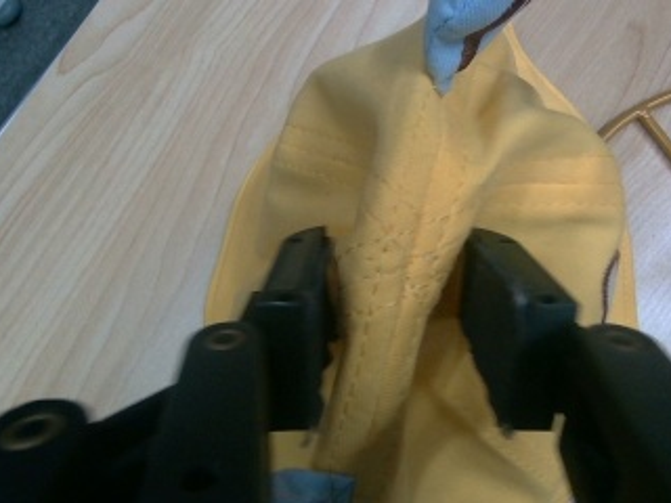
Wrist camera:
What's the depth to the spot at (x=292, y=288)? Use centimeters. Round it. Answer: 8 cm
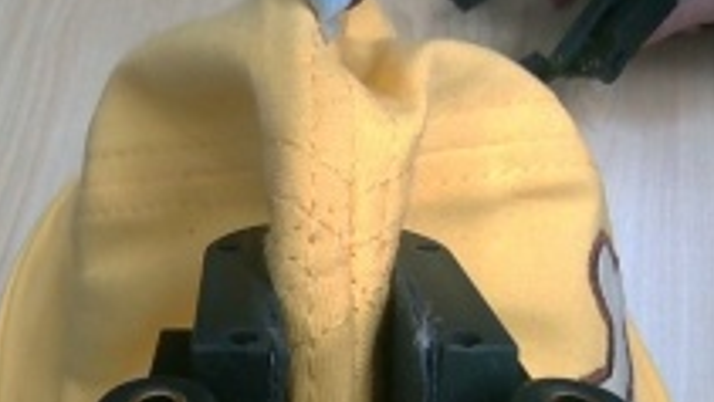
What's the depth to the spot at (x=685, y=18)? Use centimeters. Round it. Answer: 44 cm
